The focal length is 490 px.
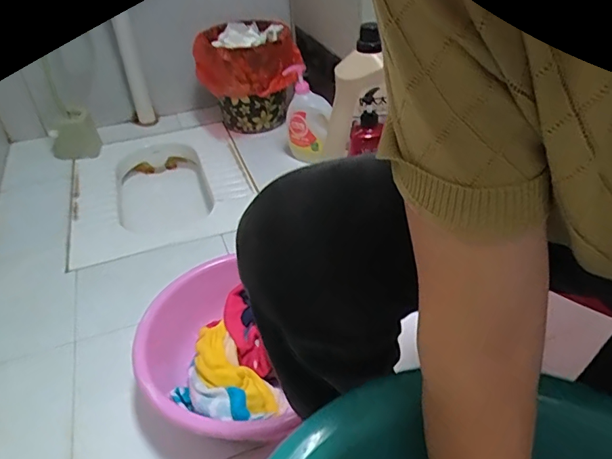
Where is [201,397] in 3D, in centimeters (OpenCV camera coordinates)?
(-14.1, 22.7, 65.7)

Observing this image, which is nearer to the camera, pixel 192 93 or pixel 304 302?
pixel 304 302

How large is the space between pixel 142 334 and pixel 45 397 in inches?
11.74

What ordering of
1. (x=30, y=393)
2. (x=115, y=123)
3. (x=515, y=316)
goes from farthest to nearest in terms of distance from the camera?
(x=115, y=123), (x=30, y=393), (x=515, y=316)

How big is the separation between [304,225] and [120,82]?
1.430 meters

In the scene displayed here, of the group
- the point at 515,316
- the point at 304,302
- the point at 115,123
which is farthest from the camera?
the point at 115,123

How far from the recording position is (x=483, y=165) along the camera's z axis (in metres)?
0.217

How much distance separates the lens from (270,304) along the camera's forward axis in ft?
1.143

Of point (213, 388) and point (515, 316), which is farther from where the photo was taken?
point (213, 388)

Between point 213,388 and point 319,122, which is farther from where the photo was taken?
point 319,122

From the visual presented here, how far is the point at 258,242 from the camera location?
342 mm

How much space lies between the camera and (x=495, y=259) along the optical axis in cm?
24.6

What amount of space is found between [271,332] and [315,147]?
907 mm

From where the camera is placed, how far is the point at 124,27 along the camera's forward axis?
3.958ft

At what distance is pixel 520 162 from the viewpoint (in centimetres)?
21.7

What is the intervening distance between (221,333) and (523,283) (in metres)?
0.557

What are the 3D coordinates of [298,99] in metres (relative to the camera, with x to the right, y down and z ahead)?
(-0.017, -0.317, 1.185)

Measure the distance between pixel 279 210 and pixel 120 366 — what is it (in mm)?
560

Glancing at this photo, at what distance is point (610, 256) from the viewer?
0.823ft

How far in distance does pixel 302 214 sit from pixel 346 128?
28.40 inches

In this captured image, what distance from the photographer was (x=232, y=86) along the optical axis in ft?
4.149

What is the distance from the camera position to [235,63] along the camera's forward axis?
124.6 cm

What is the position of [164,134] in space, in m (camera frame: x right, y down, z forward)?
(-0.428, -0.287, 1.471)
